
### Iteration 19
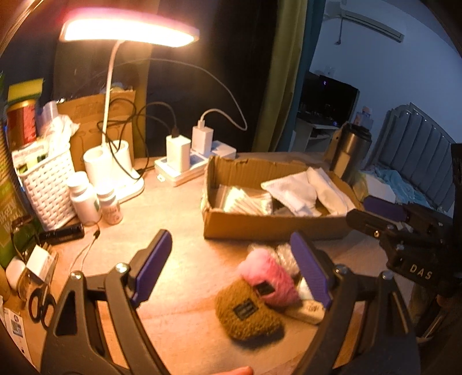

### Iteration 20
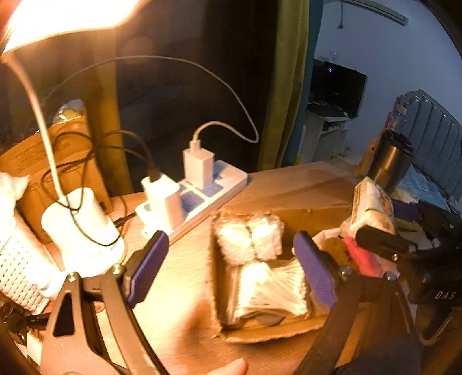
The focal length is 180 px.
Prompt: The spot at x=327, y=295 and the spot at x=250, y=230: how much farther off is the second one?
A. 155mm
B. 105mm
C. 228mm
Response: B

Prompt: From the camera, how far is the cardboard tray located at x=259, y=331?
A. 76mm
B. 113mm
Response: B

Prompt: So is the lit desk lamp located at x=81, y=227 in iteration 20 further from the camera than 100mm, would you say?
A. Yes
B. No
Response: A

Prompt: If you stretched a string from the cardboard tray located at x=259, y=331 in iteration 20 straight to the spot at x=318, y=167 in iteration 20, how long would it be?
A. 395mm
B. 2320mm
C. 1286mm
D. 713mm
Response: A

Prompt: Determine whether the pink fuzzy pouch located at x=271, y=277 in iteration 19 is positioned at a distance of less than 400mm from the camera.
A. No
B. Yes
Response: B

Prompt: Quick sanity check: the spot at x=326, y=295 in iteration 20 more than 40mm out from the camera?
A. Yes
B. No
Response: A

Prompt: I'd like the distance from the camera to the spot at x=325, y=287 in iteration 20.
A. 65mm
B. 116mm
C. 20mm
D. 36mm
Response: A

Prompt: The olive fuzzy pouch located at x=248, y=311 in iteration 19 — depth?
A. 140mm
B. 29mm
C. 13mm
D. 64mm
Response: A

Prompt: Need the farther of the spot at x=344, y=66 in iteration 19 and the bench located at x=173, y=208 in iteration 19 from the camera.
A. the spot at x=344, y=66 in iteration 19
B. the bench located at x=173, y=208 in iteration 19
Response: A

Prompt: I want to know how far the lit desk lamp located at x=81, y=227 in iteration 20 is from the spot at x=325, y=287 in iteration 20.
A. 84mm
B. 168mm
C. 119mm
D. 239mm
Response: D

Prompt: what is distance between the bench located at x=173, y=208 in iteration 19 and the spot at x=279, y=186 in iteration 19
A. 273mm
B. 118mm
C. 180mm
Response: C

